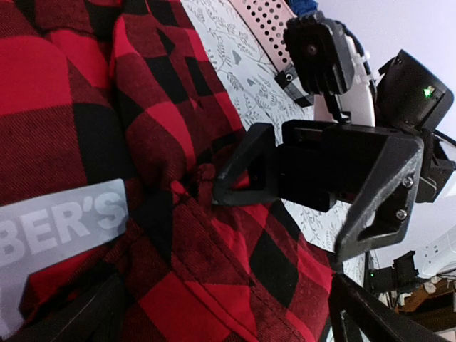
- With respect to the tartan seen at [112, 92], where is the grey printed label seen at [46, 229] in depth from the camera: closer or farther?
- Closer
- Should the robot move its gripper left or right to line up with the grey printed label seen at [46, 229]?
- Left
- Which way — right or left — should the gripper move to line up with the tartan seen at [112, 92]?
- Left
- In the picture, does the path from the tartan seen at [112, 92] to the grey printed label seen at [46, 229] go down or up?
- Down
